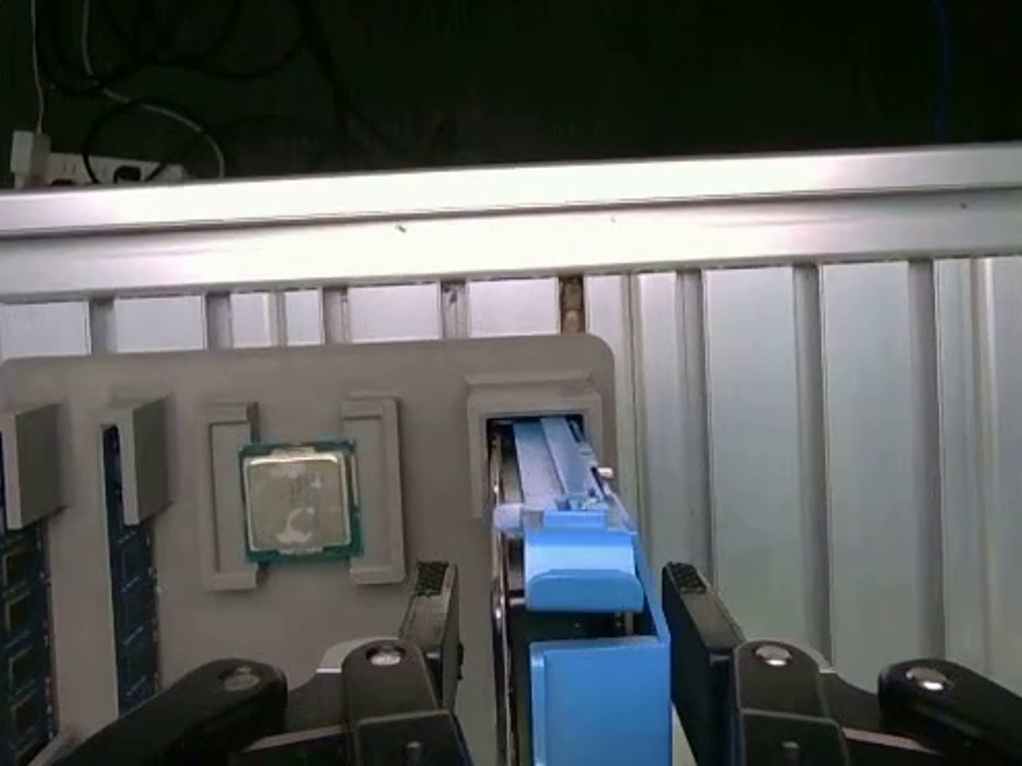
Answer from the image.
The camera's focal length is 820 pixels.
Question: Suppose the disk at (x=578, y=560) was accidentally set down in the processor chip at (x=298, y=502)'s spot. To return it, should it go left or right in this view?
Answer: Right.

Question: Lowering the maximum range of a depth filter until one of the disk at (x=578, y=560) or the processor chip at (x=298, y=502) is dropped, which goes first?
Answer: The processor chip.

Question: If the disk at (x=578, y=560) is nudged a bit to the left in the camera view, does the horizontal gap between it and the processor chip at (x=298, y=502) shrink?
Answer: Yes.

